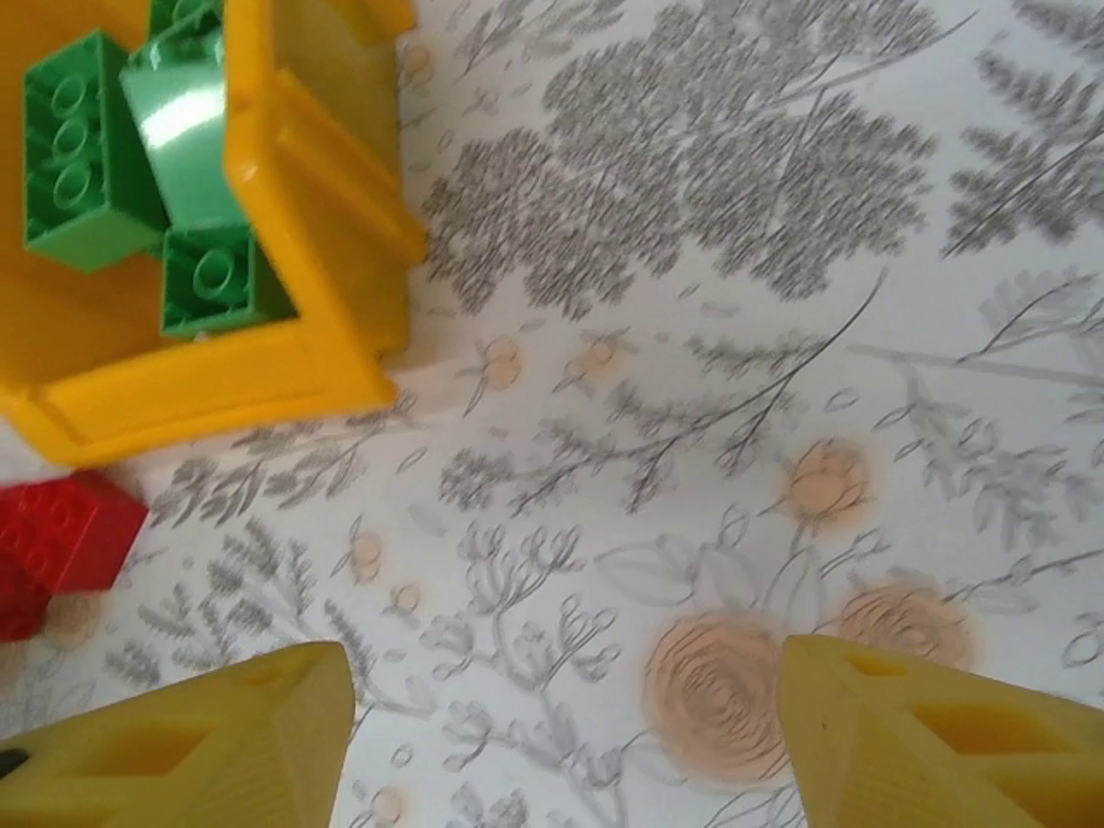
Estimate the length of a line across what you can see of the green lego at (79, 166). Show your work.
True size ≈ 6.6 cm
Edges: (52, 55), (105, 266)
Apparent size = √((105 - 52)² + (266 - 55)²) = 218 px
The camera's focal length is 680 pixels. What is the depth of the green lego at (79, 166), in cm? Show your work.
Depth = focal length · true size / apparent size = 680 · 6.6 / 218 = 20.6 cm
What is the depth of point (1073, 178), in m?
0.16
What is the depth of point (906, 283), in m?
0.17
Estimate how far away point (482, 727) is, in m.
0.18
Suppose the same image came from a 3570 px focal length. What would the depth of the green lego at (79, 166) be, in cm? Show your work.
Depth = focal length · true size / apparent size = 3570 · 6.6 / 218 = 108.1 cm
